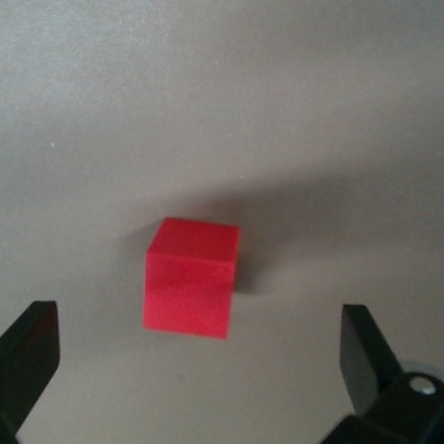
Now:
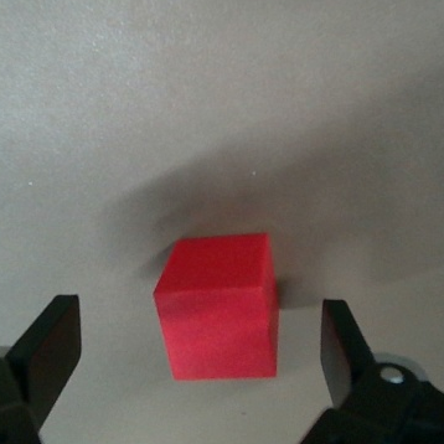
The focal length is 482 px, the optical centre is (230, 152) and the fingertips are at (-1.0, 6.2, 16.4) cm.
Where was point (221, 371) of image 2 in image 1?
[186, 326]
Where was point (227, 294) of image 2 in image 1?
[202, 265]
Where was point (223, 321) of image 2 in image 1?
[196, 286]
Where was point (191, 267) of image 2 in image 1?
[175, 240]
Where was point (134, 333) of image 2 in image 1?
[105, 289]
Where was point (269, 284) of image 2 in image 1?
[235, 262]
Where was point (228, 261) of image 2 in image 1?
[207, 240]
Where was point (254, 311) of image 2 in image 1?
[223, 282]
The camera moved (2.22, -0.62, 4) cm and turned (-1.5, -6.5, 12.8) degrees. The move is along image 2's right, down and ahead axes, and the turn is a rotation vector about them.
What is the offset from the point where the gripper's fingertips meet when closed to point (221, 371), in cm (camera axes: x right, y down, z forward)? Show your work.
In image 1: (186, 326)
Lens distortion: small
With the camera's turn undone = (186, 326) rotated by (1.5, 6.5, -12.8) degrees = (278, 311)
Parallax in y = 311 - 371 = -60 px
Pixels from centre = 311 - 152 = 159 px
Depth = (focal length * move down - pixels from centre * move ahead) / parallax = (482 * (-0.62) - 159 * 4) / (-60) = (-298.84 - 636) / (-60) = -934.84 / (-60) = 15.6 cm
Right of the camera = (x - centre x) * depth / focal length = (221 - 230) * 15.6 / 482 = -0.3 cm
Down from the camera = (y - centre y) * depth / focal length = (371 - 152) * 15.6 / 482 = 7.1 cm
Offset = (right, down, depth) - fingertips = (-0.3, 7.1, 15.6) - (-1.0, 6.2, 16.4) = (0.7, 0.9, -0.8) cm
Between the fingers? yes
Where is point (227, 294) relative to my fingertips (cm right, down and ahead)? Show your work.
In image 1: (202, 265)
Lens distortion: small
With the camera's turn undone = (202, 265) rotated by (1.5, 6.5, -12.8) degrees = (281, 249)
Parallax in x = 281 - 227 = 54 px
Pixels from centre = 281 - 230 = 51 px
Depth = (focal length * move right - pixels from centre * move ahead) / parallax = (482 * 2.22 - 51 * 4) / 54 = (1070.04 - 204) / 54 = 866.04 / 54 = 16.0 cm
Right of the camera = (x - centre x) * depth / focal length = (227 - 230) * 16.0 / 482 = -0.1 cm
Down from the camera = (y - centre y) * depth / focal length = (294 - 152) * 16.0 / 482 = 4.7 cm
Offset = (right, down, depth) - fingertips = (-0.1, 4.7, 16.0) - (-1.0, 6.2, 16.4) = (0.9, -1.5, -0.4) cm
Between the fingers? maybe
